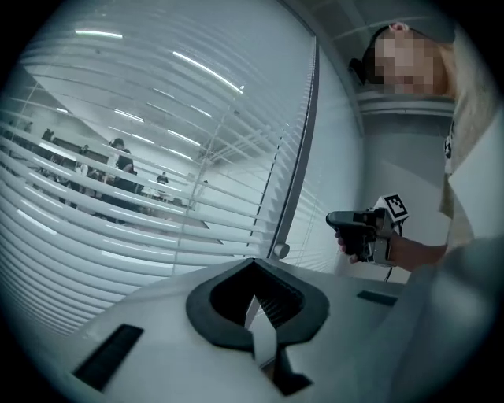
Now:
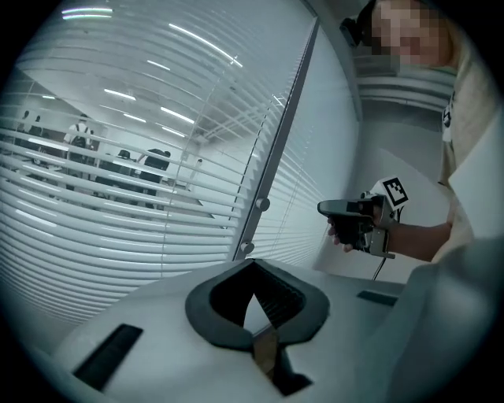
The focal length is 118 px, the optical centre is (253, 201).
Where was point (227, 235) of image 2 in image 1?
hidden
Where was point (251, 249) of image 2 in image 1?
hidden
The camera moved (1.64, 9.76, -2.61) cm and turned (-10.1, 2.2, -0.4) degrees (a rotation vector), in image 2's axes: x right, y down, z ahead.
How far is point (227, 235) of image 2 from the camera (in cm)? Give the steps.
Same point in image 1: hidden, so can't triangulate
Estimated depth ≈ 26.3 cm
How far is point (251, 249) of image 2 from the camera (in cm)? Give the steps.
Same point in image 1: hidden, so can't triangulate
Estimated depth ≈ 28.8 cm
